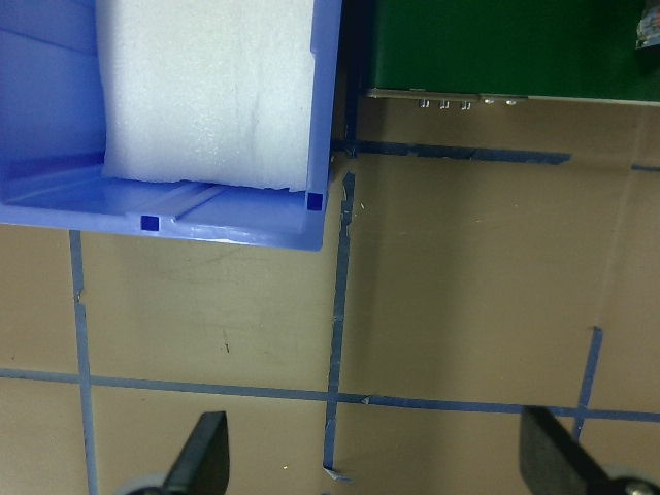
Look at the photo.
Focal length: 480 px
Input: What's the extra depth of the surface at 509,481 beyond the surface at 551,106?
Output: by 10.1 cm
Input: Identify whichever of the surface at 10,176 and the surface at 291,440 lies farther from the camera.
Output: I think the surface at 291,440.
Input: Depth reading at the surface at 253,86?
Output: Approximately 36.9 cm.
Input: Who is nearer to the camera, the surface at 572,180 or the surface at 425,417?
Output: The surface at 572,180.
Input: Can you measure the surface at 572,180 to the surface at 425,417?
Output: Somewhere around 25.6 cm.
